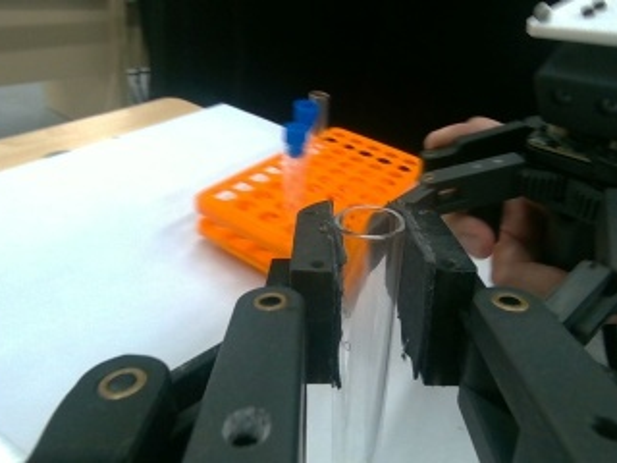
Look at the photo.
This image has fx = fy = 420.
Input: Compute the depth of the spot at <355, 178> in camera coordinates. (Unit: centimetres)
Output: 40.2 cm
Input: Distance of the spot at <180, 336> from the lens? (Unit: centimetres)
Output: 28.0 cm
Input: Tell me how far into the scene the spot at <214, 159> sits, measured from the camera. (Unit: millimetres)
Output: 489 mm
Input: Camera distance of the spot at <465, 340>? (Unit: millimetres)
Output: 77 mm
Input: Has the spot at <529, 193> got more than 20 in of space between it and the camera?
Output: no
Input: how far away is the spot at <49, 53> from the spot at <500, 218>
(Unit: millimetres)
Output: 1769 mm
